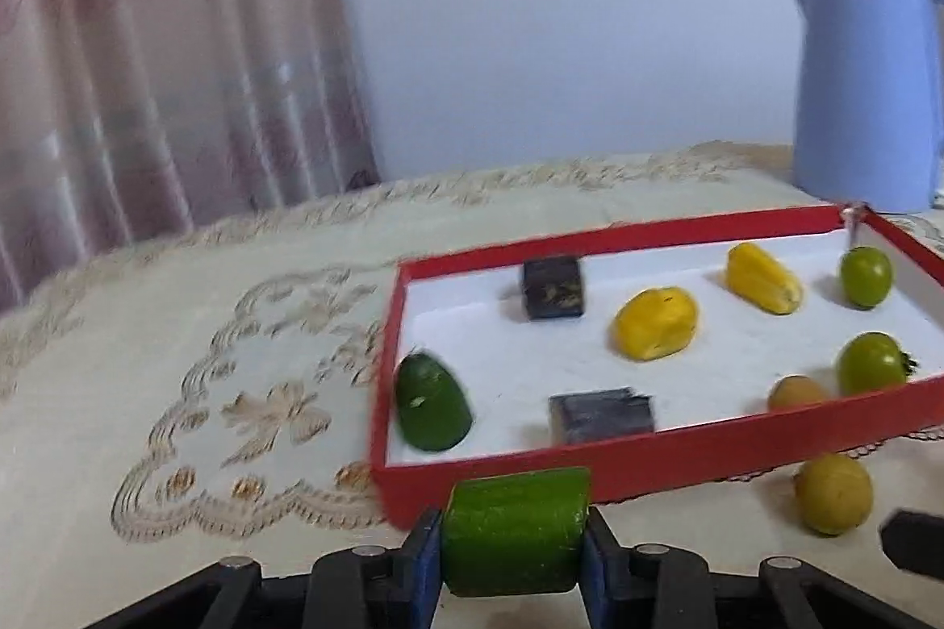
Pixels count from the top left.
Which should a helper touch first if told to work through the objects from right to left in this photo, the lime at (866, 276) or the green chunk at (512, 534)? The lime
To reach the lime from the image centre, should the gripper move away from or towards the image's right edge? Towards
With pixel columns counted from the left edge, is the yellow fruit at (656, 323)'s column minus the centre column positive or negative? Positive
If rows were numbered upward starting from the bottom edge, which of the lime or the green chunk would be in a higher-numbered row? The lime
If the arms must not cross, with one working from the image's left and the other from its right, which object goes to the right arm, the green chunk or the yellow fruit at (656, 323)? The yellow fruit
